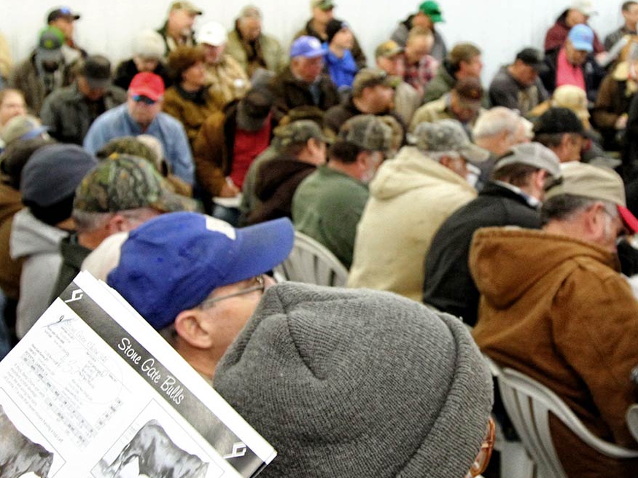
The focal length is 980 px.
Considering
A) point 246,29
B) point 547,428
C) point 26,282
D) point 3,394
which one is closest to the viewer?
point 3,394

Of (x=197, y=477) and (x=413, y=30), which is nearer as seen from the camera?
(x=197, y=477)

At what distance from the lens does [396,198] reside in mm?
3571

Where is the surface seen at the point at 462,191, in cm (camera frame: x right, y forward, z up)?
(53, 361, 18)

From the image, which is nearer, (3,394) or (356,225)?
(3,394)

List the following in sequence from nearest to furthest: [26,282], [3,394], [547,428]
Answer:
[3,394], [547,428], [26,282]

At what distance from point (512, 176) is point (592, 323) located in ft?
3.12

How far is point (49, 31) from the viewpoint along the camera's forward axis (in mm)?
8098

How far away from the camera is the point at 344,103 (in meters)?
6.66

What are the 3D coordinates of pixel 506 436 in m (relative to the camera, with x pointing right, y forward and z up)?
(0.59, 3.05, -0.62)

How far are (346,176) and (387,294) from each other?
121 inches

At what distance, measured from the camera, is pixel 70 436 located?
801 mm

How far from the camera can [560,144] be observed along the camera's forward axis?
438 centimetres

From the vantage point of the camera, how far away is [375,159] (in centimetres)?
417

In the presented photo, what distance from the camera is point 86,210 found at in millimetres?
2769

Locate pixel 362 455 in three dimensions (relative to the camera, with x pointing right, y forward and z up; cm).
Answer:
(4, 95, -21)

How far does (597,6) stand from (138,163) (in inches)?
370

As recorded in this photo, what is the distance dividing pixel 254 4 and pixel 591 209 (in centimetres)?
753

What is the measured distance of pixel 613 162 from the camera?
17.9ft

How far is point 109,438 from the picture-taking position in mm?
771

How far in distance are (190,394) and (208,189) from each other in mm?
5579

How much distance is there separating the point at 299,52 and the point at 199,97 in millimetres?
773

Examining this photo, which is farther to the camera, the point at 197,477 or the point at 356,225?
the point at 356,225
